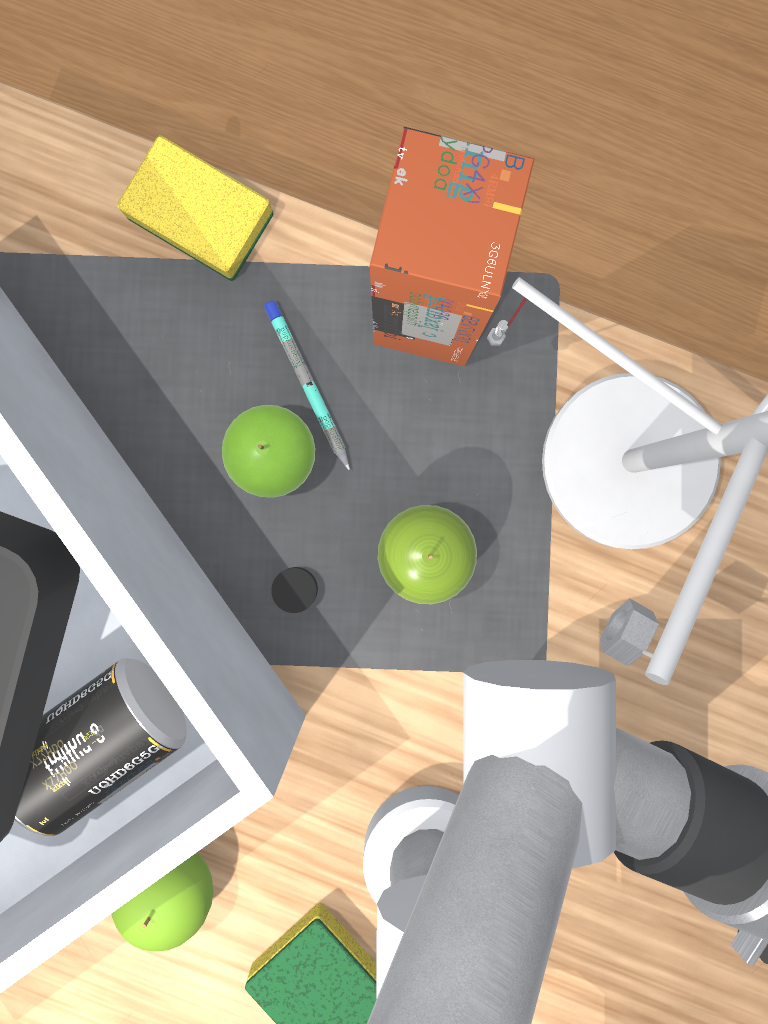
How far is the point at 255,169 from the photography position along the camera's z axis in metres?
1.39

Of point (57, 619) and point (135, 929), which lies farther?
point (135, 929)

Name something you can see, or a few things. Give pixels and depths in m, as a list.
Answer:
- nut (630, 633): 0.358 m
- can (98, 745): 0.503 m

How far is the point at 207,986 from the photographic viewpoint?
579 mm

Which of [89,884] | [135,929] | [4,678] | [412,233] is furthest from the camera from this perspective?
[135,929]

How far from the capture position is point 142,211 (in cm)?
55.8

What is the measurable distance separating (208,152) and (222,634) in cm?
114.8

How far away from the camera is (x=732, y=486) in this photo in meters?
0.36

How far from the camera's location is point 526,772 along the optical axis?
32.9 centimetres

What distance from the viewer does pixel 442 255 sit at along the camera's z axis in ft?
1.31

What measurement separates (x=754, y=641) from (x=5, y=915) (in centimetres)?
58.0

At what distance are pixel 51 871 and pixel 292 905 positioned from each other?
181 millimetres

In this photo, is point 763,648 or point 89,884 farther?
point 763,648

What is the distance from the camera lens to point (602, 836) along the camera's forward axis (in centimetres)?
33.8

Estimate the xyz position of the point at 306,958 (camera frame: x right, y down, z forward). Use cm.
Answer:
(-5.5, 31.6, 55.0)

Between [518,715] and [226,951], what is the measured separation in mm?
385

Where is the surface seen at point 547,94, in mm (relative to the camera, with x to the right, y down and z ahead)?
(292, -746, 1388)

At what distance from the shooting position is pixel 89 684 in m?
0.53
